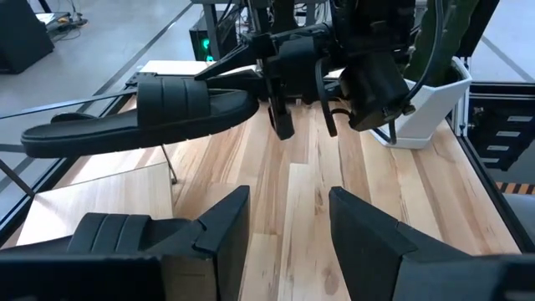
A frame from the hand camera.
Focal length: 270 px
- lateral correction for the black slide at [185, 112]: left
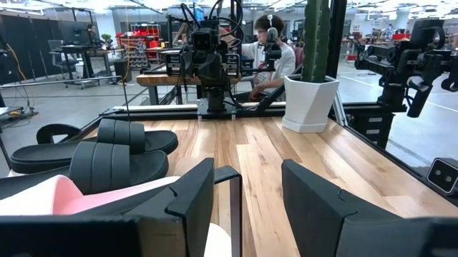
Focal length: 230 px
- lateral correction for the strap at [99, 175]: left
